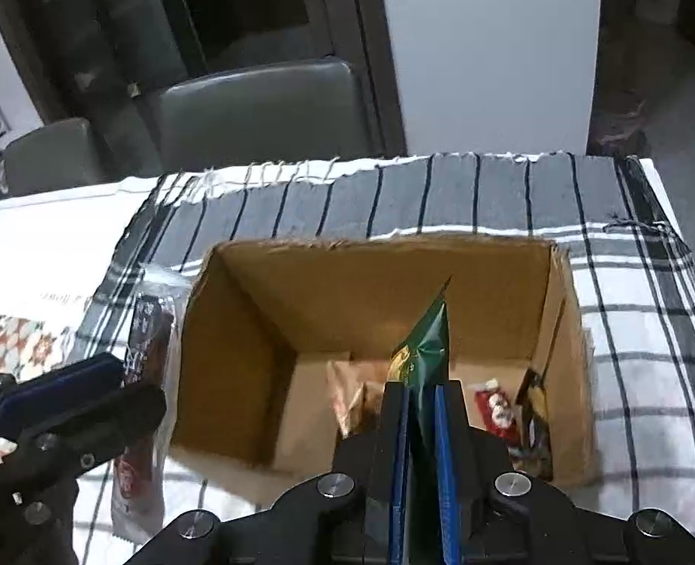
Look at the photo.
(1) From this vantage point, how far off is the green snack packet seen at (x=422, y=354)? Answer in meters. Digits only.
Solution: 0.124
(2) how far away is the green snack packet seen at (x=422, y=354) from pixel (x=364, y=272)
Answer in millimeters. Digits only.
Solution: 185
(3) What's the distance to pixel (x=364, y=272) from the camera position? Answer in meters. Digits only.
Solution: 0.307
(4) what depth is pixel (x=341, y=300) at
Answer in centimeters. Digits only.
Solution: 33.7
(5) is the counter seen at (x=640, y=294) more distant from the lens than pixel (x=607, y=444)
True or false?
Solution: True.
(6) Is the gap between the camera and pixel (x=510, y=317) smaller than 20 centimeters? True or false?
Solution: False.
